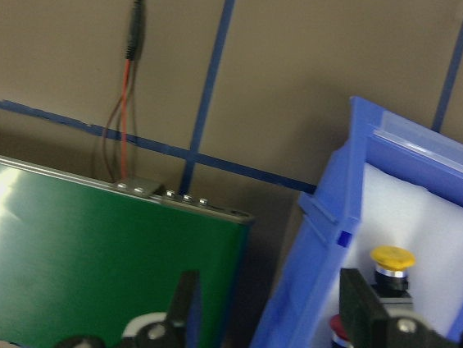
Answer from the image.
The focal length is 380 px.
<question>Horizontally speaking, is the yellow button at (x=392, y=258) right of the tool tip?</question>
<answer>Yep</answer>
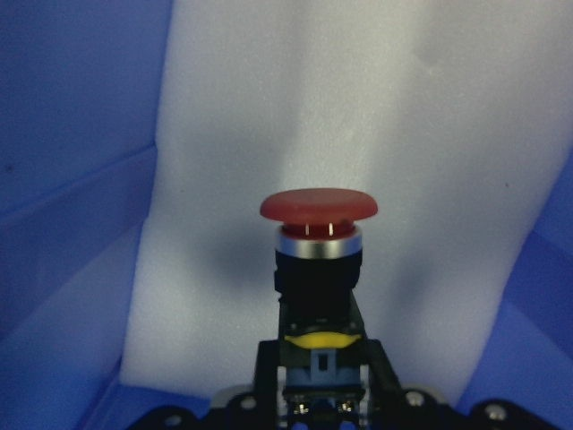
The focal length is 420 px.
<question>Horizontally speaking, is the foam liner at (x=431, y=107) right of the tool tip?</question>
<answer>Yep</answer>
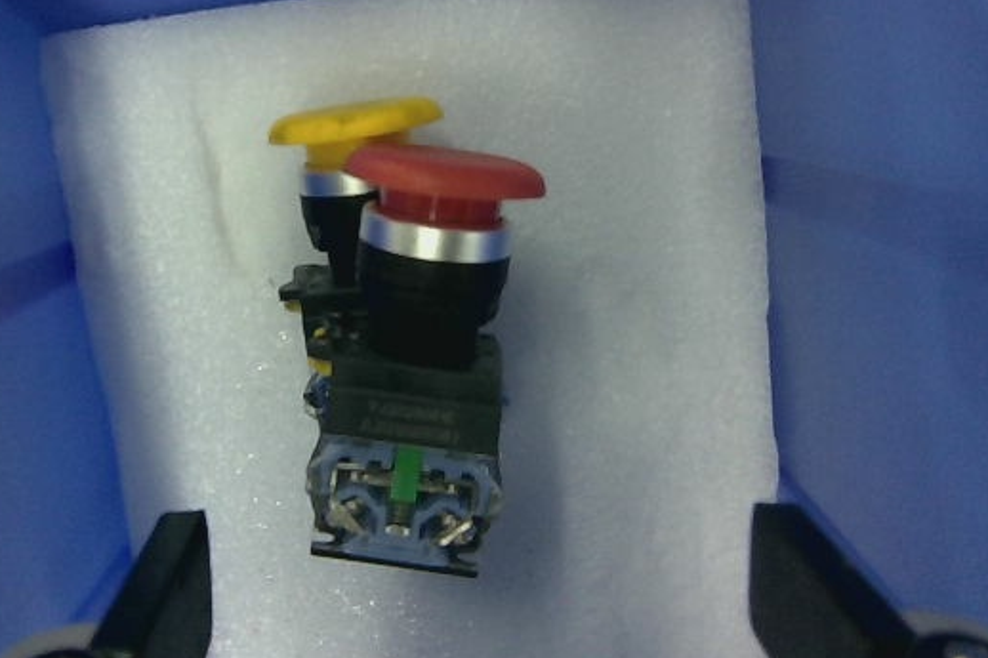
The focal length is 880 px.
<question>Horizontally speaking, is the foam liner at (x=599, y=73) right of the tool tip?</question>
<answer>Yep</answer>
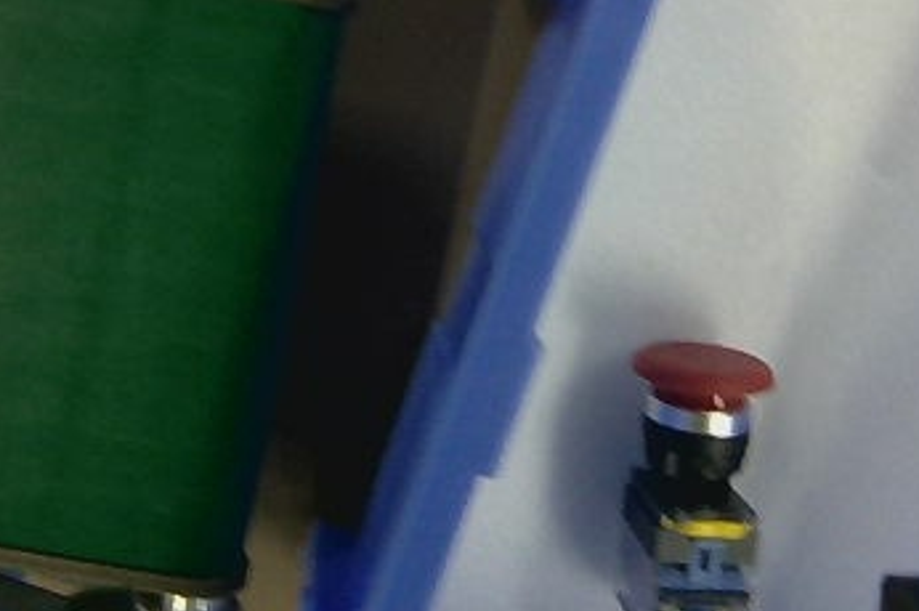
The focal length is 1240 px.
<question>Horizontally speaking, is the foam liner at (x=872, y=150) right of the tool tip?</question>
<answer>Yep</answer>
